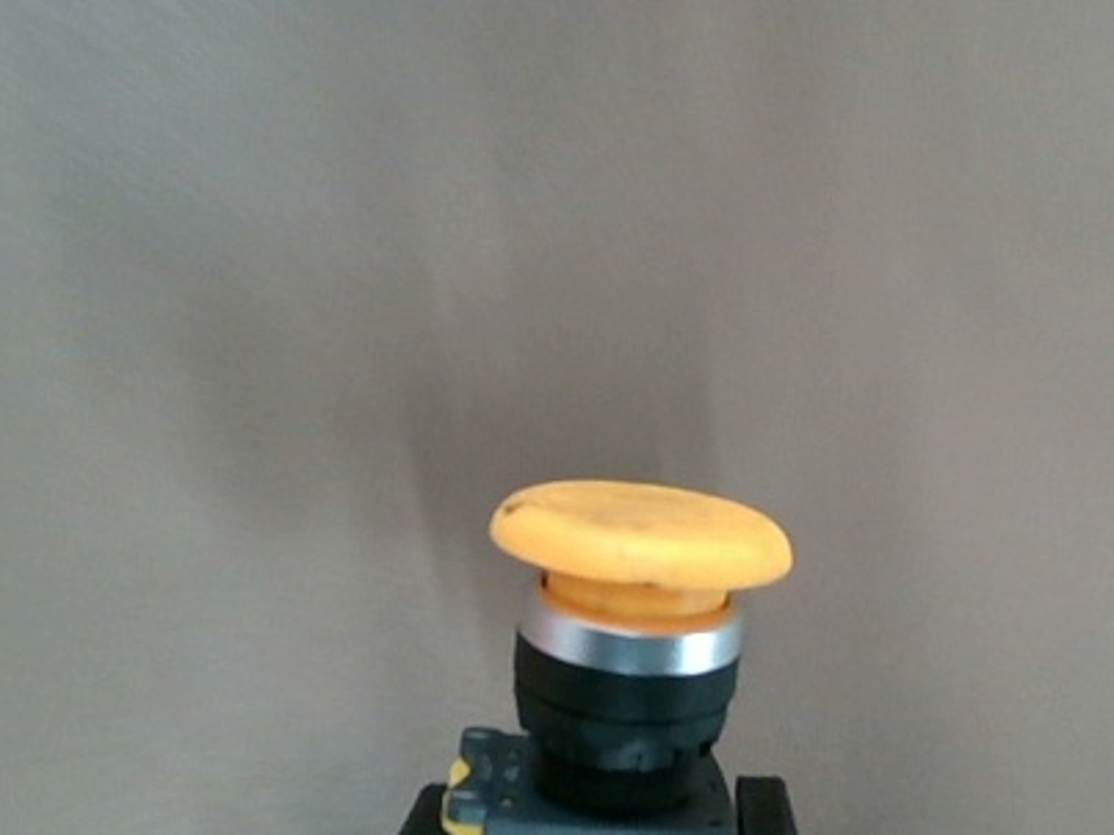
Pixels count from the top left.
[INFO] distance camera to the yellow-capped button @ column 637, row 554: 12.6 centimeters
[INFO] the yellow-capped button @ column 637, row 554 length: 3.6 centimeters
